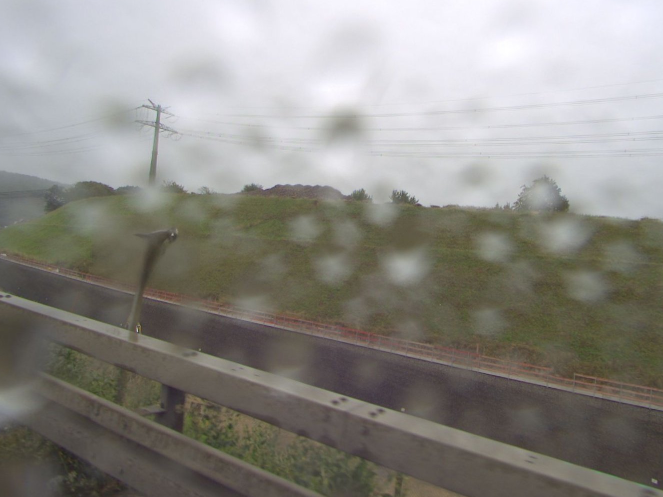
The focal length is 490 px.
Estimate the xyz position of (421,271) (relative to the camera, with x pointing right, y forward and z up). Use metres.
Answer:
(10.78, 58.43, -2.63)

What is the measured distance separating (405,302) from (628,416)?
24587 mm

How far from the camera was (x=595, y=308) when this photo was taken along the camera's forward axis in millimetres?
44331

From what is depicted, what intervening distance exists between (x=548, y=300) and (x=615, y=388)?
13.9 metres

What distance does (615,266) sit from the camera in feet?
159

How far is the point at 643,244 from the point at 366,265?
31.8 metres

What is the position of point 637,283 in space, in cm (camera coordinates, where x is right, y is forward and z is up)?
(2918, 4553, -320)

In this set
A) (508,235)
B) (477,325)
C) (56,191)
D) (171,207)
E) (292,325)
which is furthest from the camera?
(508,235)

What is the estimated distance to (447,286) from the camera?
54253mm

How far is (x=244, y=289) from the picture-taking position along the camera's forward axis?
3355 mm

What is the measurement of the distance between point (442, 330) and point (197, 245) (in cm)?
4657

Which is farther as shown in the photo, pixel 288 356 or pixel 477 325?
pixel 288 356

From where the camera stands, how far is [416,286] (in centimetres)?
5582

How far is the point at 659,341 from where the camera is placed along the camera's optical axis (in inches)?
1526

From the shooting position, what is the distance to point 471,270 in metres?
55.4

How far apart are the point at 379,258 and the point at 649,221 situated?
3232 centimetres

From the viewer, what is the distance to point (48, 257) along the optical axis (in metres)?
2.85

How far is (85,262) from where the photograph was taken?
2996 mm

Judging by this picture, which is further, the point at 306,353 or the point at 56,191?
the point at 306,353

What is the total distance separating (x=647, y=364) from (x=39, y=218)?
145 ft

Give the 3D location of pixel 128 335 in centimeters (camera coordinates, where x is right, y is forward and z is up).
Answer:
(-1417, 3504, -588)

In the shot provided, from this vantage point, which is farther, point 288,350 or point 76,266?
point 288,350

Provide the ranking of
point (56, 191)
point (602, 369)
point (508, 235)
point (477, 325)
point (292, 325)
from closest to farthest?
point (56, 191)
point (602, 369)
point (477, 325)
point (292, 325)
point (508, 235)
